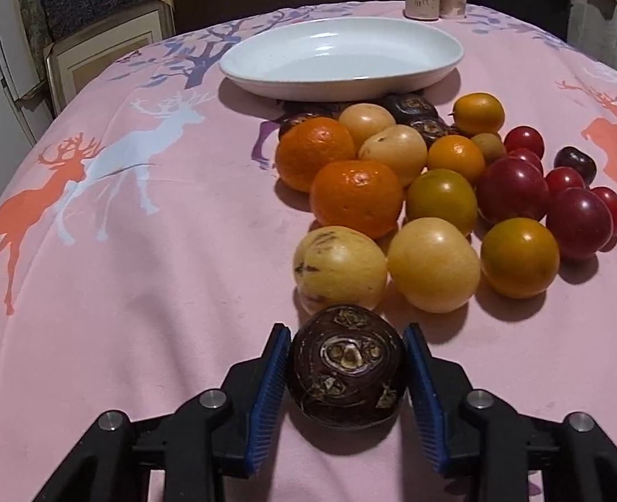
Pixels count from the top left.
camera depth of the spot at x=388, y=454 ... 10.5 cm
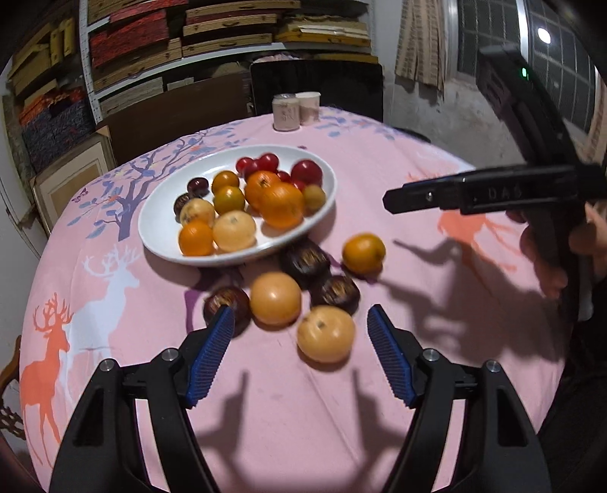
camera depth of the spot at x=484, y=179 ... 8.7 cm
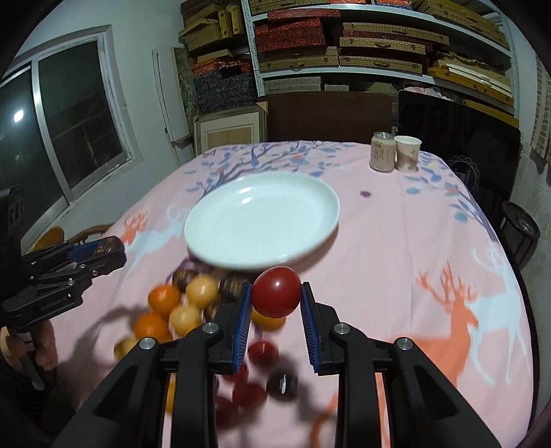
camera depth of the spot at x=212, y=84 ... 134.5 cm
